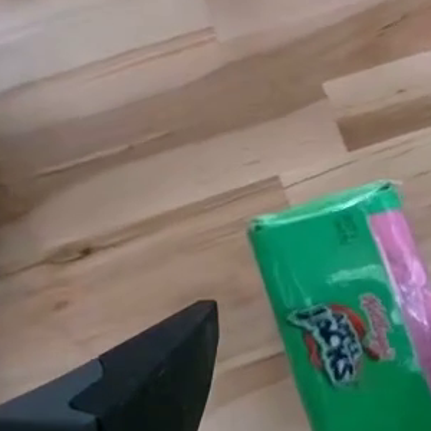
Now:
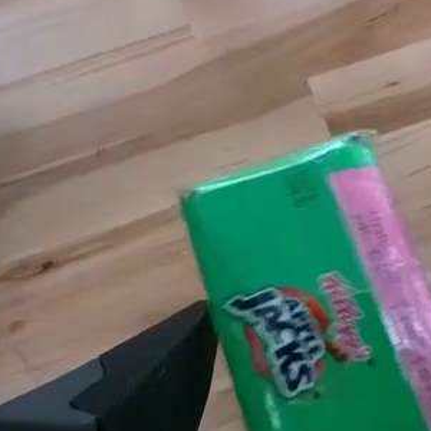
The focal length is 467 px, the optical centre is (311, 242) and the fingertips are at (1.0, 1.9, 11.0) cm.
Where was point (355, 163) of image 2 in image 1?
[385, 207]
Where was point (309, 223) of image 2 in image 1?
[352, 256]
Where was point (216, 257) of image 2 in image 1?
[280, 280]
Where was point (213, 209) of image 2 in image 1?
[277, 241]
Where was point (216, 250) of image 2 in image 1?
[280, 275]
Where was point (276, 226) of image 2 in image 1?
[326, 257]
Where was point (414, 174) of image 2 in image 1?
[419, 176]
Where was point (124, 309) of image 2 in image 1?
[158, 293]
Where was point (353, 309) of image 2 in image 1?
[384, 321]
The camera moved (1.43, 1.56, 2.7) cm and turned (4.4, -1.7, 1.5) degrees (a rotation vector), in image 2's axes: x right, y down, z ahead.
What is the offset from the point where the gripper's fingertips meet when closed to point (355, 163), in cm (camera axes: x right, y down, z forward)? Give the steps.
Same point in image 1: (385, 207)
Lens distortion: small
Corrected for the turn = (385, 207) rotated by (-4.4, 1.7, -1.5) degrees = (399, 241)
Shift in y = 241 - 163 = 78 px
Pixels from centre = 241 - 242 = -1 px
Depth = (focal length * move down - pixels from centre * move ahead) / shift = (467 * 1.56 - (-1) * 2.7) / 78 = (728.52 - (-2.7)) / 78 = 731.22 / 78 = 9.4 cm
Right of the camera = (x - centre x) * depth / focal length = (355 - 311) * 9.4 / 467 = 0.9 cm
Down from the camera = (y - centre y) * depth / focal length = (163 - 242) * 9.4 / 467 = -1.6 cm
From the fingertips = (right, down, depth) - fingertips = (0.9, -1.6, 9.4) - (1.0, 1.9, 11.0) = (-0.1, -3.5, -1.6) cm
Is that point where the fingertips would close? no
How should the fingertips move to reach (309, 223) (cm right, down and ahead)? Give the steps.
Same point in image 1: (352, 256)
Lens distortion: small
Corrected for the turn = (352, 256) rotated by (-4.4, 1.7, -1.5) degrees = (367, 291)
Shift in y = 291 - 223 = 68 px
Pixels from centre = 291 - 242 = 49 px
Depth = (focal length * move down - pixels from centre * move ahead) / shift = (467 * 1.56 - 49 * 2.7) / 68 = (728.52 - 132.3) / 68 = 596.22 / 68 = 8.8 cm
Right of the camera = (x - centre x) * depth / focal length = (309 - 311) * 8.8 / 467 = 0.0 cm
Down from the camera = (y - centre y) * depth / focal length = (223 - 242) * 8.8 / 467 = -0.4 cm
From the fingertips = (right, down, depth) - fingertips = (0.0, -0.4, 8.8) - (1.0, 1.9, 11.0) = (-1.0, -2.3, -2.2) cm
Is that point where the fingertips would close? no
